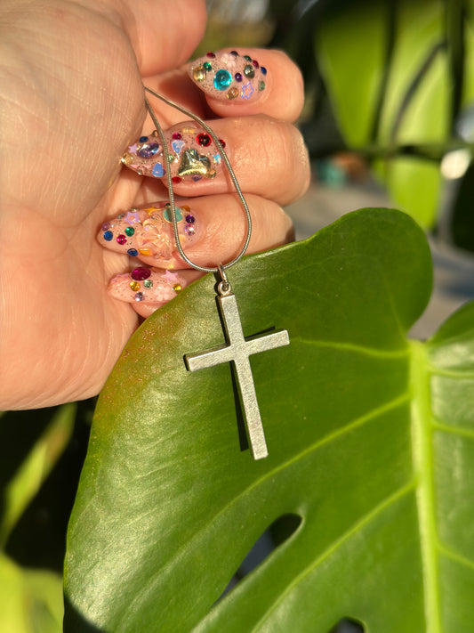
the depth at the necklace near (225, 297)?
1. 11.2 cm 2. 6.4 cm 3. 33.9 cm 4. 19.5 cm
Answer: 4.
